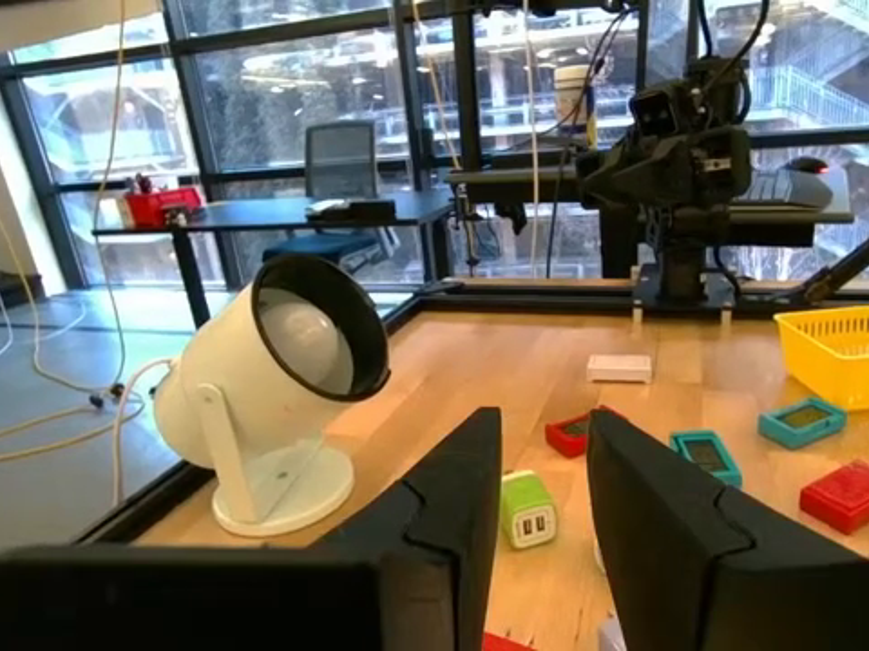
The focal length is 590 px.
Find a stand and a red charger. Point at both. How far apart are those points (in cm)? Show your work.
Stand: at (286, 487), depth ≈ 43.8 cm
Red charger: at (853, 494), depth ≈ 37.2 cm
Offset across the image ≈ 38.5 cm
Depth offset = 43.8 - 37.2 = 6.6 cm
Total distance = √(offset across the image² + depth offset²) = √(38.5² + 6.6²) = 39.1 cm
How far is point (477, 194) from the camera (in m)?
1.301
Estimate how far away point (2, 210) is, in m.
3.946
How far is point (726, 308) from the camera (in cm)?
71.4
